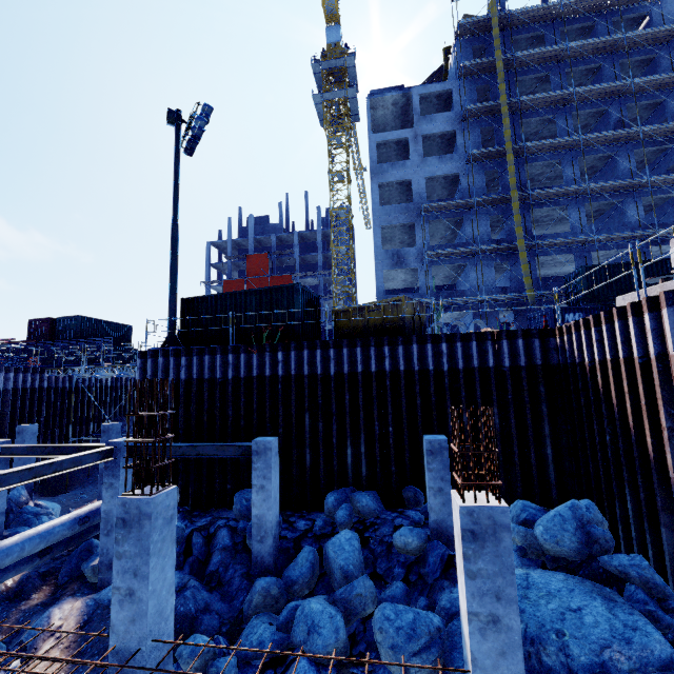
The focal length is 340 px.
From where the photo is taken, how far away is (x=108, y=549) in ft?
34.0

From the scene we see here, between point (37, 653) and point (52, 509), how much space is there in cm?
916

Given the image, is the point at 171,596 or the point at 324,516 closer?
the point at 171,596

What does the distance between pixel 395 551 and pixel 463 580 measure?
5595mm

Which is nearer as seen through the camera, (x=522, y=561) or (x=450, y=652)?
(x=450, y=652)

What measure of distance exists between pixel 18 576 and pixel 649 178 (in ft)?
134

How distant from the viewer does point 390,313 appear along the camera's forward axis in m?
13.5

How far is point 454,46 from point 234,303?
3279cm

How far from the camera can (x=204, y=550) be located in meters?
10.6

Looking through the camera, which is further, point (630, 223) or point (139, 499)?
point (630, 223)

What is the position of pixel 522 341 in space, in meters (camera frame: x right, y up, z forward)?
(6.29, -0.16, 11.41)

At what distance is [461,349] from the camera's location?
1172 cm

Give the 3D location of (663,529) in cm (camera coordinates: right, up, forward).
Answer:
(686, -403, 707)

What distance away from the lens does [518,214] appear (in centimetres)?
2495

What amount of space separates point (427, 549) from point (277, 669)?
13.9ft

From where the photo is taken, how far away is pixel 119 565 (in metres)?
5.00

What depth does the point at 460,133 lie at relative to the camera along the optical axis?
29.1m

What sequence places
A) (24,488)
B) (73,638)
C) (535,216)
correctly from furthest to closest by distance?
1. (535,216)
2. (24,488)
3. (73,638)

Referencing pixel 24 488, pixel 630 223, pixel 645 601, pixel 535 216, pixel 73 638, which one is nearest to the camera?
pixel 645 601

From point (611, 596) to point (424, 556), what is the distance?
155 inches

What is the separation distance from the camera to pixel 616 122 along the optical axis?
27.0 m

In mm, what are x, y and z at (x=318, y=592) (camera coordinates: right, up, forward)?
(-476, -6601, 8711)

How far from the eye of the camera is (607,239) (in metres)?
25.4
